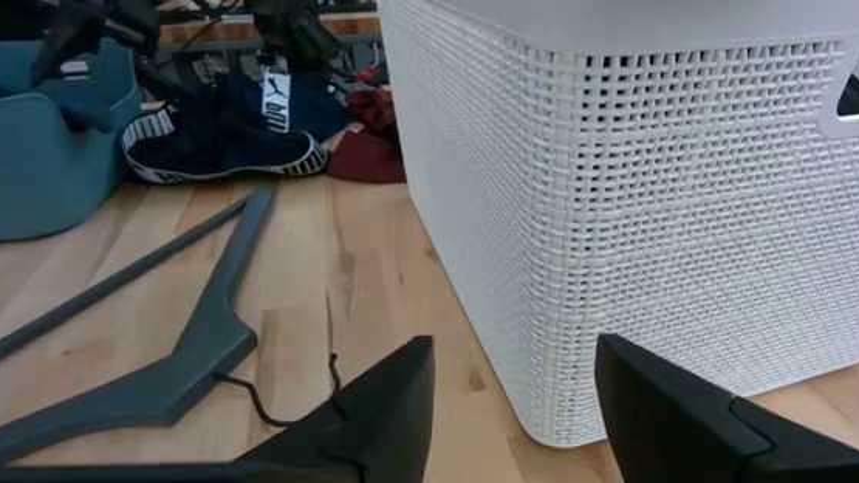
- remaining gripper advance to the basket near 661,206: 8 cm.
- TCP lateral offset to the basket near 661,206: 5 cm right.
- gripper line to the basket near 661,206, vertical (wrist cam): 2 cm up.
